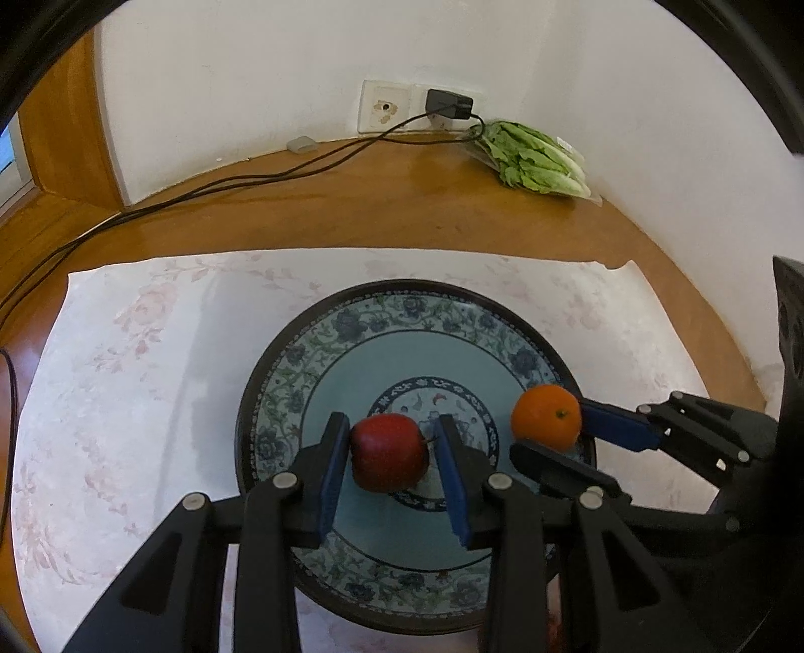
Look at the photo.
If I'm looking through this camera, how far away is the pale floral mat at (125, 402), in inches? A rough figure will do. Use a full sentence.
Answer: The range from the camera to the pale floral mat at (125, 402) is 5 in.
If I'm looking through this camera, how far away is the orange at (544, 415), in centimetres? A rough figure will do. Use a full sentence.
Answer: The camera is separated from the orange at (544, 415) by 12 cm.
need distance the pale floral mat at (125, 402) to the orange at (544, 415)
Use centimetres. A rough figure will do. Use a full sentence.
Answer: Measured in 3D, the distance from the pale floral mat at (125, 402) to the orange at (544, 415) is 21 cm.
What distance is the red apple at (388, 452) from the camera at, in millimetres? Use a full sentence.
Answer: Looking through the camera, the red apple at (388, 452) is about 104 mm away.
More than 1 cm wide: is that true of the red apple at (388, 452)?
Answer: Yes.
